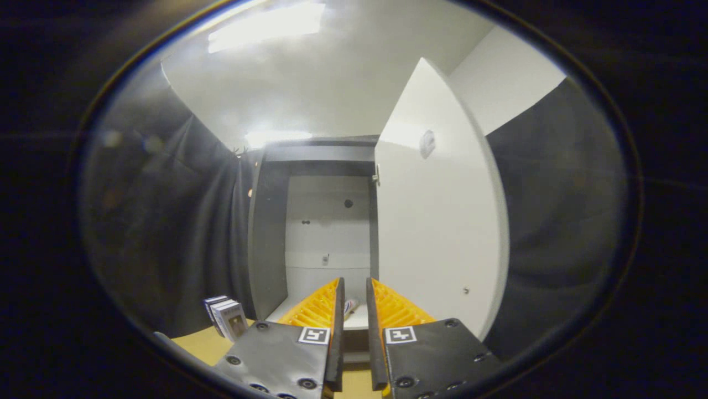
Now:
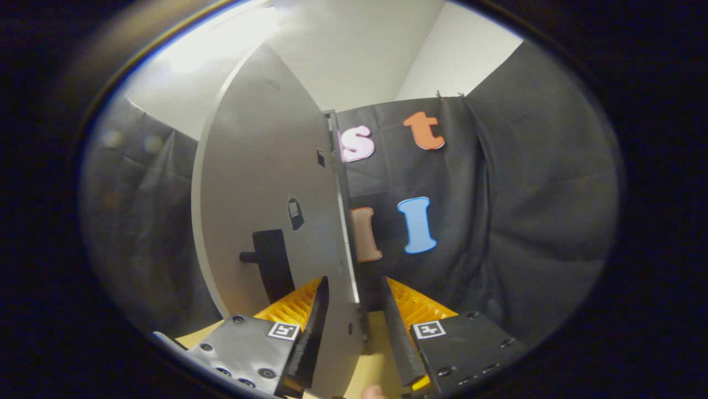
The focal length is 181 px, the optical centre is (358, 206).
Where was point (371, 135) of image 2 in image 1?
hidden
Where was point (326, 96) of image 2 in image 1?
[344, 114]
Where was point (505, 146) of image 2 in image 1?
[514, 189]
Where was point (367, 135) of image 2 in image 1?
hidden
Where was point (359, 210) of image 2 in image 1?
hidden
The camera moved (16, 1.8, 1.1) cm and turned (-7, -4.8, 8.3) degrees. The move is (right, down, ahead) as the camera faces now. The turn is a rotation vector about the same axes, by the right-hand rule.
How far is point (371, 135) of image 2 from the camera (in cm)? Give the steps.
Same point in image 1: hidden, so can't triangulate
Depth by eye ≈ 91.1 cm
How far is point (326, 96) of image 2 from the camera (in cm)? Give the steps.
Same point in image 1: (344, 114)
Lens distortion: too large to triangulate
Depth by eye ≈ 178.0 cm
